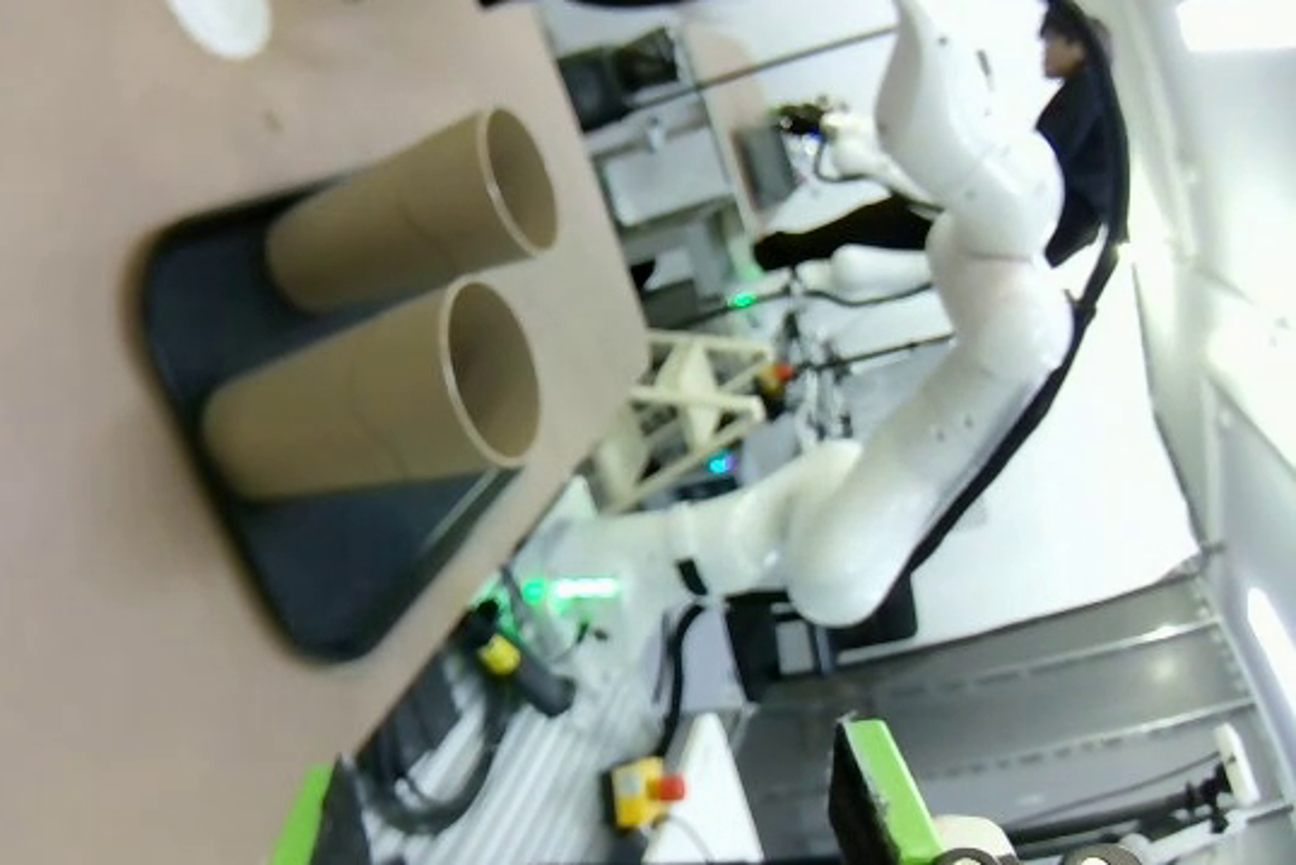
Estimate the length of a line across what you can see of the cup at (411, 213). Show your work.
Physical span: about 16.8 cm
Opposite edges: (268, 260), (546, 171)
Apparent span = sqrt((546 - 268)^2 + (260 - 171)^2) = 292 px
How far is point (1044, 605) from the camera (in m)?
3.235
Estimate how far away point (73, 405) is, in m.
0.363
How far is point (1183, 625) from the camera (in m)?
3.351
